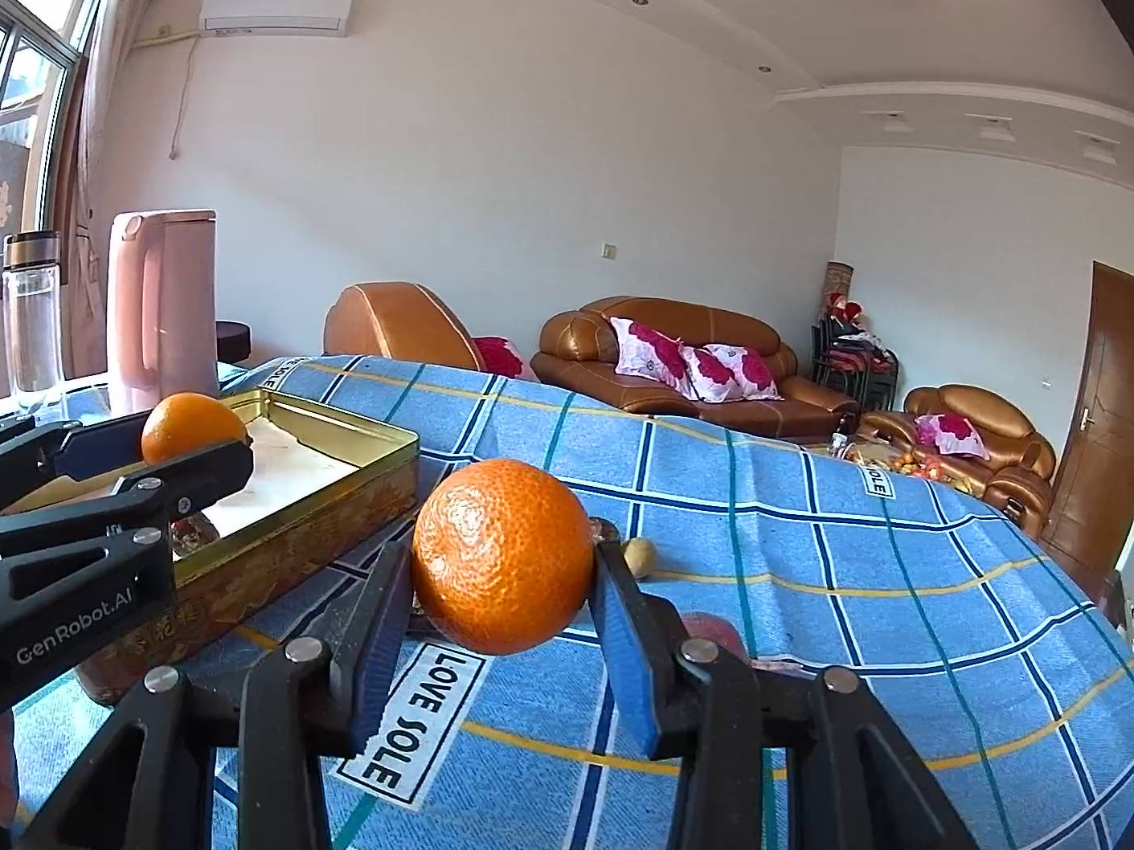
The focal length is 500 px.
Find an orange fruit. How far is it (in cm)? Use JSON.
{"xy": [501, 568], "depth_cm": 10.0}
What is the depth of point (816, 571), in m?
0.295
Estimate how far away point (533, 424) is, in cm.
43.7
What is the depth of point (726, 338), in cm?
294.9
